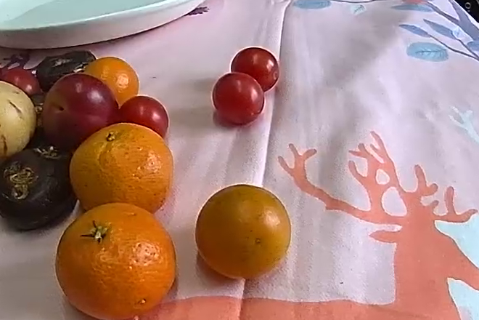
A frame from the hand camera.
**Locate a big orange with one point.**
(115, 262)

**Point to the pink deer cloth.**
(354, 84)

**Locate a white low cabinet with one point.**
white low cabinet not visible

